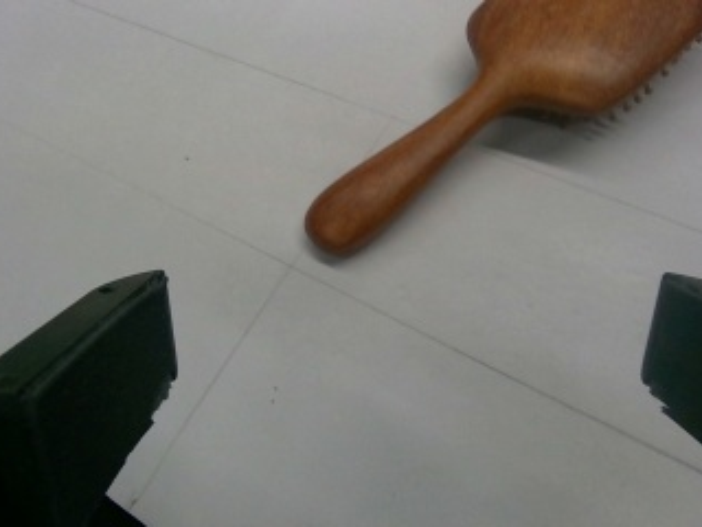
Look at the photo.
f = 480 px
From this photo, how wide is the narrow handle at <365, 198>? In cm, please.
Around 2.3 cm
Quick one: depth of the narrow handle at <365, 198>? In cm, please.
Around 19.7 cm
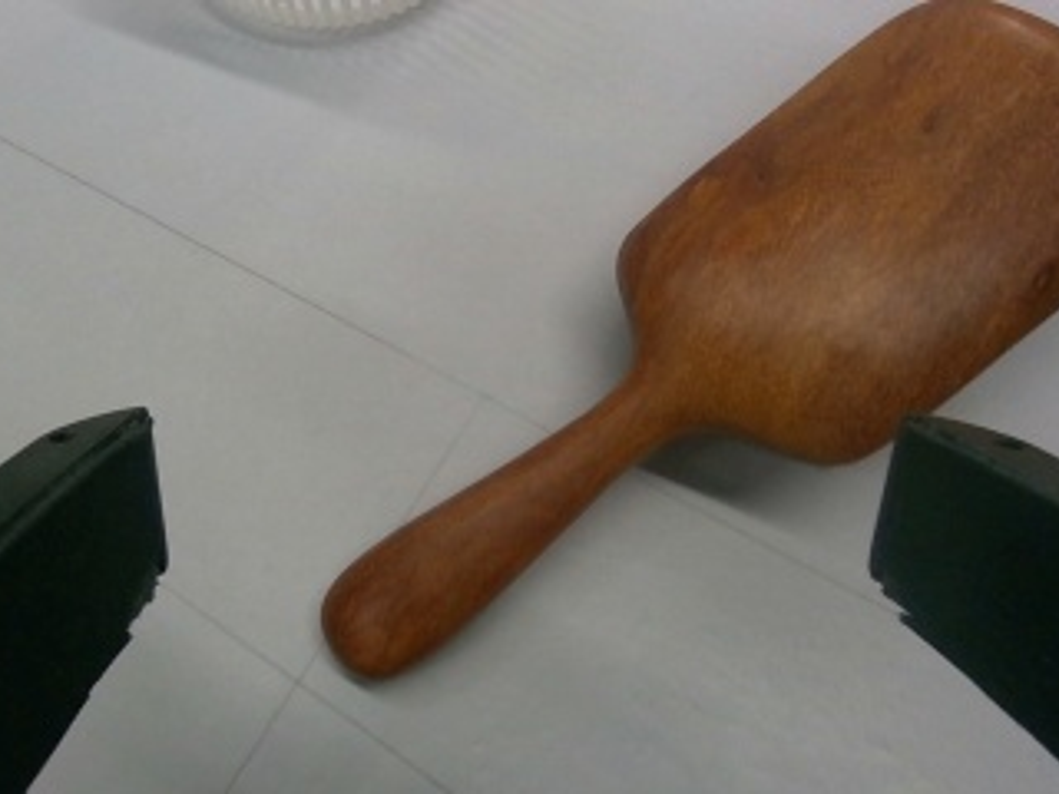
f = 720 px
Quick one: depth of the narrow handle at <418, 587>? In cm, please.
Around 17.3 cm
